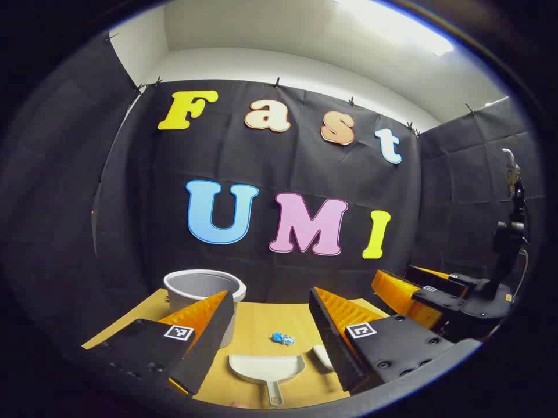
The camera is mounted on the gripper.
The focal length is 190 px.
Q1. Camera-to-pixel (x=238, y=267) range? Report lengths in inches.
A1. 28 inches

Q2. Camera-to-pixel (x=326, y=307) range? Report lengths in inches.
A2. 4 inches

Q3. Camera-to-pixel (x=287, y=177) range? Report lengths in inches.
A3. 30 inches

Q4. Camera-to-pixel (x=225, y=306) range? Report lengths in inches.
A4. 5 inches

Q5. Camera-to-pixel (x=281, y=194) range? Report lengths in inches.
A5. 30 inches

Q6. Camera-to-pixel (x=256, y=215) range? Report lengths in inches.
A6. 29 inches

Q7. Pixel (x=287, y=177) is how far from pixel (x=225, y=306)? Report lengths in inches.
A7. 28 inches

